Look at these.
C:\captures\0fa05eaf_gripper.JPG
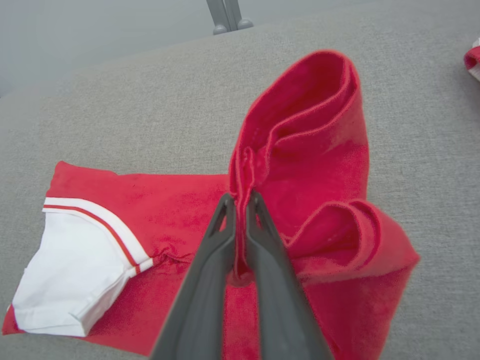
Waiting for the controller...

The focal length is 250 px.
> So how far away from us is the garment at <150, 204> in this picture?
The garment at <150, 204> sits about 22.7 cm away.
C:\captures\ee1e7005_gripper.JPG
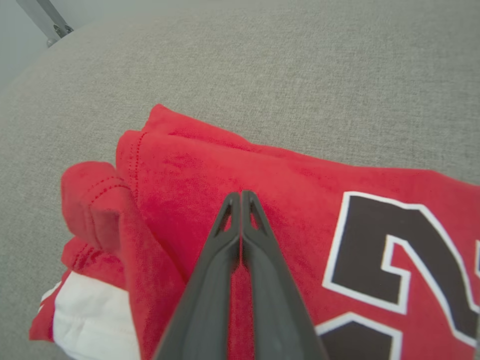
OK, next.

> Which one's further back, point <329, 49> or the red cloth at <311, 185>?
Point <329, 49> is the more distant one.
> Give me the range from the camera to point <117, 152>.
Looks like 16.4 cm.
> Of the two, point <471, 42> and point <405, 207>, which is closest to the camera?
Looks like point <405, 207>.
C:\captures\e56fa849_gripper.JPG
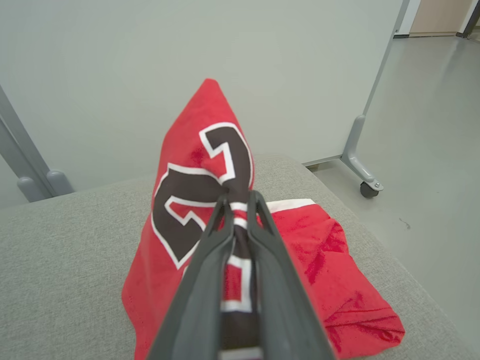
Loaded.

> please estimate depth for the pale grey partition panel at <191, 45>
Roughly 53.8 cm from the viewpoint.
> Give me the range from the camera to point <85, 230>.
Roughly 30.9 cm.
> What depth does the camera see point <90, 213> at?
I'd say 33.5 cm.
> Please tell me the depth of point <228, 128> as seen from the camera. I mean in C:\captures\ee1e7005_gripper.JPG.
Close to 19.2 cm.
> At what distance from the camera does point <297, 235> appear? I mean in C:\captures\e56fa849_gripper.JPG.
Somewhere near 26.7 cm.
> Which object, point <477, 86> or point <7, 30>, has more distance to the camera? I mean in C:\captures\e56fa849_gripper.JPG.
Point <477, 86>.
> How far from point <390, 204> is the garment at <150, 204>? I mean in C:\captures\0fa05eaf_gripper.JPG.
~20.0 cm
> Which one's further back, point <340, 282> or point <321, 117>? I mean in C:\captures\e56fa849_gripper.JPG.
Point <321, 117> is the farther one.
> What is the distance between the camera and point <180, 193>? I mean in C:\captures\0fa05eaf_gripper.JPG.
22.4 cm.
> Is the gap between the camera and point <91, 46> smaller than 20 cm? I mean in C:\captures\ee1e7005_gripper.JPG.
No.
